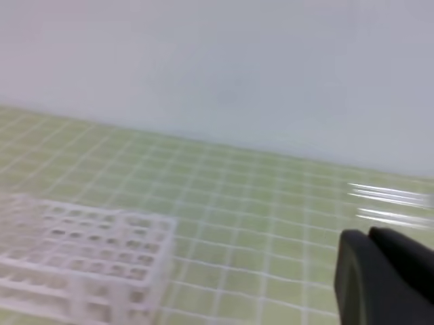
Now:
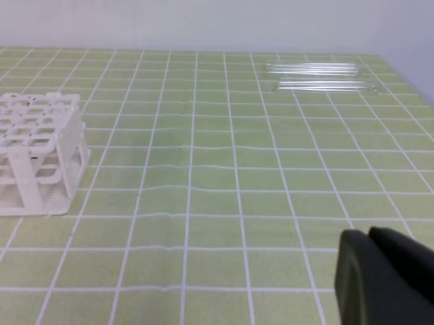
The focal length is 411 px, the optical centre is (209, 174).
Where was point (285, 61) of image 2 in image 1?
[366, 181]
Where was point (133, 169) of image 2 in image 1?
[208, 292]
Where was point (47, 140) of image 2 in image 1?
[145, 271]
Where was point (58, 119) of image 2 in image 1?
[157, 247]
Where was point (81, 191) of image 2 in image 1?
[160, 310]
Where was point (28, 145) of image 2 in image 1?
[128, 275]
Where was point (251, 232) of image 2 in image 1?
out of view
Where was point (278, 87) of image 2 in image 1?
[355, 213]
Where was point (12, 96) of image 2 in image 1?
[120, 212]
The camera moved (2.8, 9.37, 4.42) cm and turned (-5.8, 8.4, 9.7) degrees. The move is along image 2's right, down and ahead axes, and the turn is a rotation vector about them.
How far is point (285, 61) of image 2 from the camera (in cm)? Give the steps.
In image 1: (366, 181)
Lens distortion: small
Without the rotation = (366, 181) rotated by (5.8, -8.4, -9.7) degrees = (297, 119)
Disparity in y = 119 - 61 = 58 px
Pixels from centre = 119 - 174 = -55 px
Depth = (focal length · move down - pixels from centre · move ahead) / disparity = (411 · 9.37 - (-55) · 4.42) / 58 = (3851.07 - (-243.1)) / 58 = 4094.17 / 58 = 70.6 cm
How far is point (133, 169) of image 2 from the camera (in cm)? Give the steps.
In image 1: (208, 292)
Lens distortion: small
Without the rotation = (208, 292) rotated by (5.8, -8.4, -9.7) degrees = (164, 253)
Disparity in y = 253 - 169 = 84 px
Pixels from centre = 253 - 174 = 79 px
Depth = (focal length · move down - pixels from centre · move ahead) / disparity = (411 · 9.37 - 79 · 4.42) / 84 = (3851.07 - 349.18) / 84 = 3501.89 / 84 = 41.7 cm
